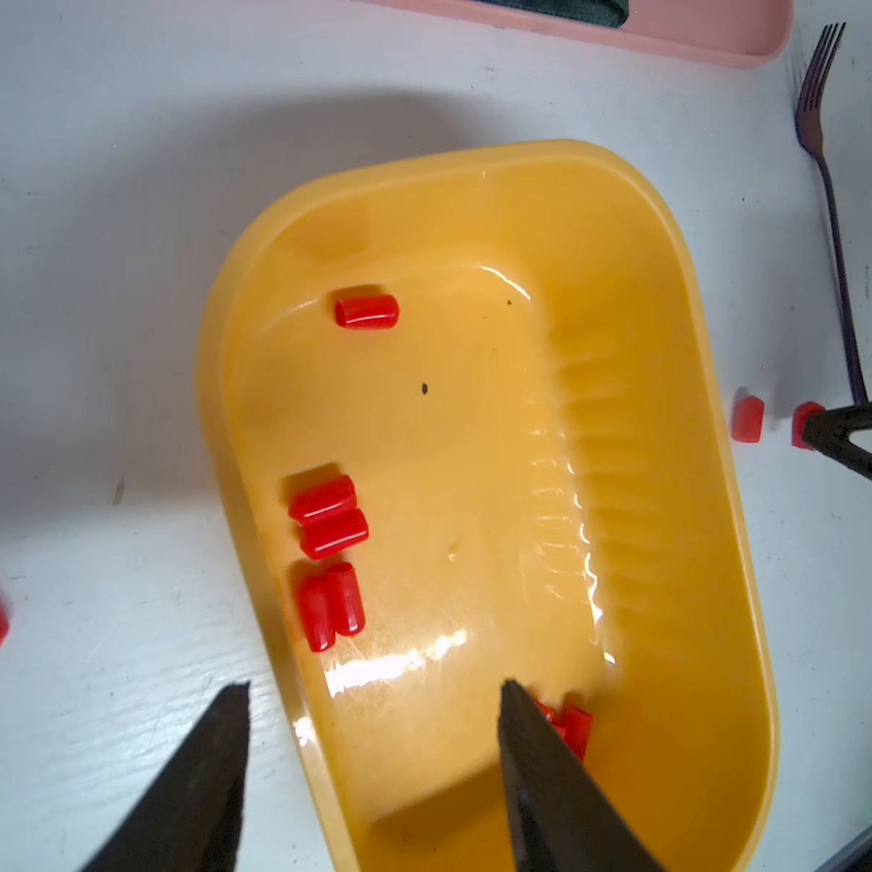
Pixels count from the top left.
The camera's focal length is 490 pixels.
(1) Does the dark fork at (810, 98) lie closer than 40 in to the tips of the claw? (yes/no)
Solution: yes
